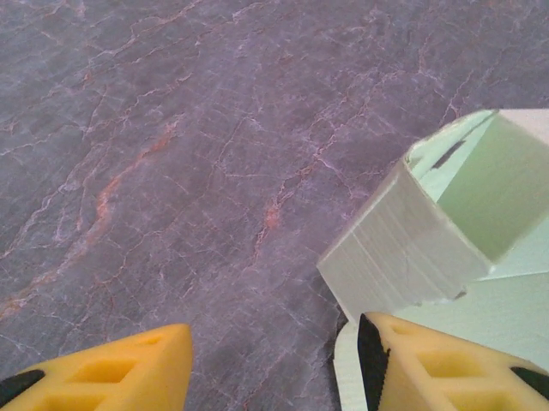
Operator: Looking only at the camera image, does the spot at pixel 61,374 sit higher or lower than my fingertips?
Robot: Lower.
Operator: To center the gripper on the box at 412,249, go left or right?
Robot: Right.
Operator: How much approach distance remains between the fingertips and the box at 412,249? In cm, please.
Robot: Approximately 3.1 cm.
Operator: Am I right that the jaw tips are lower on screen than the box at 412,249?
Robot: Yes.
